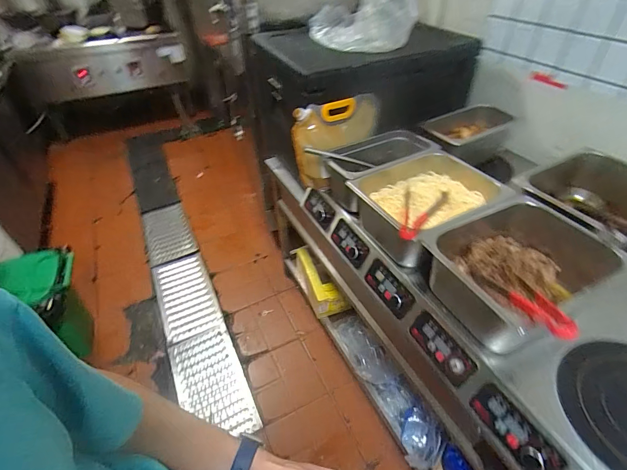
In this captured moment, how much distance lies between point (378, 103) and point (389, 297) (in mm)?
643

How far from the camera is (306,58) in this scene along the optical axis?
1283 millimetres

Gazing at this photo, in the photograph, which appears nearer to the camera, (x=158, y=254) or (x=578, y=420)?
(x=578, y=420)

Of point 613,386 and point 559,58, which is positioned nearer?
point 613,386

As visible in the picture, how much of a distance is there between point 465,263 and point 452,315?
129 millimetres

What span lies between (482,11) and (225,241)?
6.301 ft

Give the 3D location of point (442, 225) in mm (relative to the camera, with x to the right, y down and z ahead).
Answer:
(278, -20, 730)

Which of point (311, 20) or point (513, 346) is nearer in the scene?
point (513, 346)

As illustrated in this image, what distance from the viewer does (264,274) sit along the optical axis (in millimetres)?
2028

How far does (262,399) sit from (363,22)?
155.4cm

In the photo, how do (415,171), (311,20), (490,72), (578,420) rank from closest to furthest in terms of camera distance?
(578,420)
(415,171)
(490,72)
(311,20)

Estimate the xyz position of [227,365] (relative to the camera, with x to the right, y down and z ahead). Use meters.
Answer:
(-0.419, 0.640, 1.657)

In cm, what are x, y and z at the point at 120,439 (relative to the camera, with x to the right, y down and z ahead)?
(-19.2, 20.5, 33.8)

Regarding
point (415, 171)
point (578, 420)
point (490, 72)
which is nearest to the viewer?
point (578, 420)

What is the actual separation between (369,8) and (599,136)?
839mm

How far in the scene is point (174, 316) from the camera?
1.891 m

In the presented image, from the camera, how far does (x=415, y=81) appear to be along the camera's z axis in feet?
3.637

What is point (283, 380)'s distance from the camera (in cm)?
153.8

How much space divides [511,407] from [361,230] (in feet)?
1.662

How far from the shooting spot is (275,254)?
2.102m

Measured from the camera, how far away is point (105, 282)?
7.146ft

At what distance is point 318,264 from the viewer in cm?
172.6

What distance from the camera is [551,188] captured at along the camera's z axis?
104.1 centimetres
